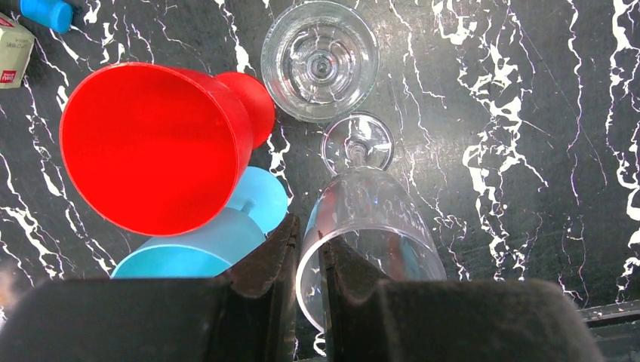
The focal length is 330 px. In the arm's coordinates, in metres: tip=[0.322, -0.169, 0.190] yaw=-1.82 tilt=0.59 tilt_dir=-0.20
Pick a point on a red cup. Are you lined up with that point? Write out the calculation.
Red cup: pixel (165, 126)
Spot straight below the gripper: (317, 151)
Offset right in the picture: about -0.098 m
Offset up in the picture: about 0.035 m
Picture right, in the arm's axes = (cos(yaw), sin(yaw)) = (cos(-1.82), sin(-1.82)) = (-0.247, -0.969)
Picture up, in the arm's axes = (-sin(yaw), cos(yaw)) = (0.969, -0.247)
Move = offset right * picture right + offset up * picture up = -0.098 * (-0.247, -0.969) + 0.035 * (0.969, -0.247) = (0.058, 0.086) m
Target = tip + move = (0.322, -0.169) + (0.058, 0.086) = (0.380, -0.083) m
Length of the move = sqrt(0.058^2 + 0.086^2) = 0.104 m
Lined up (within 0.02 m)? 0.104 >= 0.02, so no
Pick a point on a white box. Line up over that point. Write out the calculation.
White box: pixel (16, 37)
Spot straight below the gripper: (317, 151)
Offset right in the picture: about -0.255 m
Offset up in the picture: about 0.101 m
Picture right, in the arm's axes = (cos(yaw), sin(yaw)) = (cos(-1.82), sin(-1.82)) = (-0.247, -0.969)
Picture up, in the arm's axes = (-sin(yaw), cos(yaw)) = (0.969, -0.247)
Move = offset right * picture right + offset up * picture up = -0.255 * (-0.247, -0.969) + 0.101 * (0.969, -0.247) = (0.161, 0.222) m
Target = tip + move = (0.322, -0.169) + (0.161, 0.222) = (0.483, 0.053) m
Length of the move = sqrt(0.161^2 + 0.222^2) = 0.274 m
Lined up before the move (within 0.02 m)? 0.274 >= 0.02, so no
